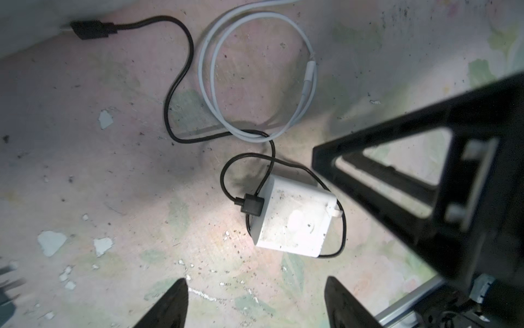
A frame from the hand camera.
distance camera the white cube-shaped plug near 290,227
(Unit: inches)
The range from the camera to the white cube-shaped plug near 290,227 is 6 inches.
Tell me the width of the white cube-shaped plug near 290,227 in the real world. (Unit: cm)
The width of the white cube-shaped plug near 290,227 is 6 centimeters.
